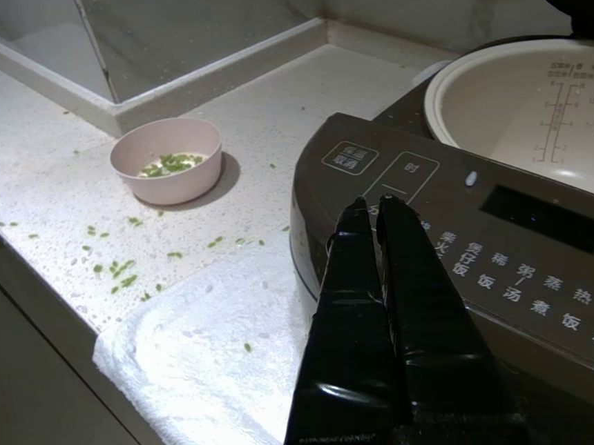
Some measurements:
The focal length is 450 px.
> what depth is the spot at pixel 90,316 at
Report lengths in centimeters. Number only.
39.9
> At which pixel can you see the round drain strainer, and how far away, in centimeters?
Not visible
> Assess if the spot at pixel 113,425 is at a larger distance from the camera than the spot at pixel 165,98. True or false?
True
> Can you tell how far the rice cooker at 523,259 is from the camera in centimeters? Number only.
14.4
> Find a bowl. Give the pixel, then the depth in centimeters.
166,160, 55.5 cm
